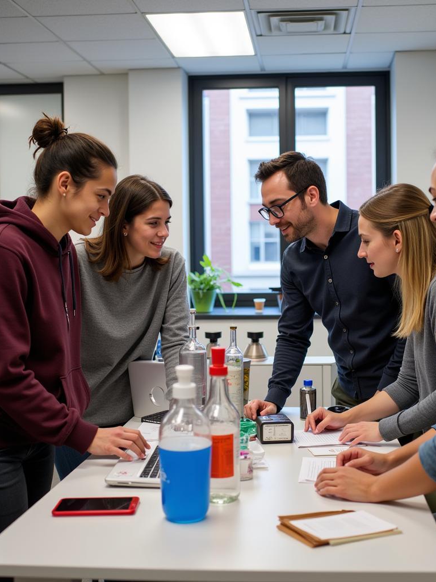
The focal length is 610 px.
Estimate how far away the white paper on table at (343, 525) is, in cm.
106.5
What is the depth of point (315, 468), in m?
1.403
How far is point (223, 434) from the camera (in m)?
1.182
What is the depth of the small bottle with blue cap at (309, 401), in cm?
185.8
